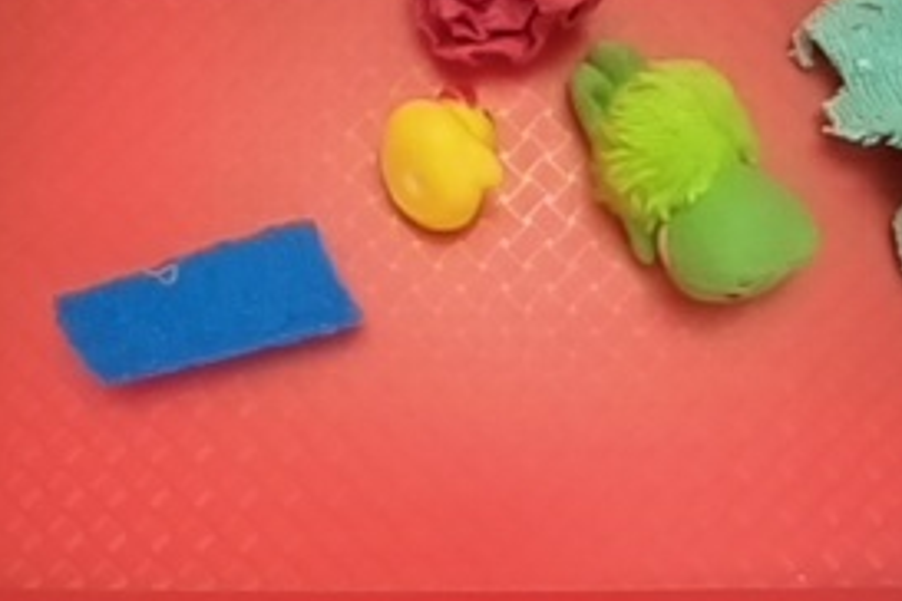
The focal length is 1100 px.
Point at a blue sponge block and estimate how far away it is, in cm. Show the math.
Location: (206, 305)
Endpoints: (75, 353), (334, 272)
Apparent span = √((334 − 75)² + (353 − 272)²) = 271 px
Actual span ≈ 7.2 cm
Depth = focal length × actual span / apparent span = 1100 × 7.2 / 271 = 29.2 cm
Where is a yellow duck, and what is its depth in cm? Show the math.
Location: (441, 163)
Endpoints: (442, 97), (442, 236)
Apparent span = 236 − 97 = 139 px
Actual span ≈ 3.5 cm
Depth = focal length × actual span / apparent span = 1100 × 3.5 / 139 = 27.7 cm
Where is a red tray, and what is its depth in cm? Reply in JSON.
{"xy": [484, 572], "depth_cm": 28.9}
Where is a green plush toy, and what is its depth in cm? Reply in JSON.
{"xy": [688, 183], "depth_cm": 26.6}
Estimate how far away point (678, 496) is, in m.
0.291
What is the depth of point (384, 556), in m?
0.289
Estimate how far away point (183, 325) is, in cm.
27.8
